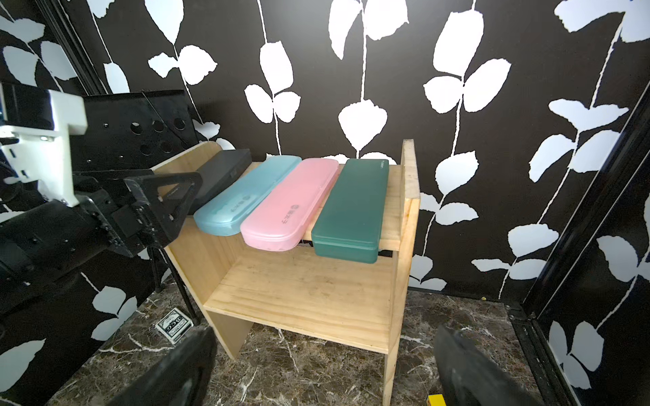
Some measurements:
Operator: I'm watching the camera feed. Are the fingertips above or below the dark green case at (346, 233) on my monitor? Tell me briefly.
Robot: In the picture, the fingertips are below the dark green case at (346, 233).
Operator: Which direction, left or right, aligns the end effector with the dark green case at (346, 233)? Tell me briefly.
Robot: Right, no doubt.
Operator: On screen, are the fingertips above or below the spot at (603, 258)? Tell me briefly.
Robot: In the image, the fingertips are below the spot at (603, 258).
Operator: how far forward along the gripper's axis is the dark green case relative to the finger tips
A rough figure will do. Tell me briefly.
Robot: 5 in.
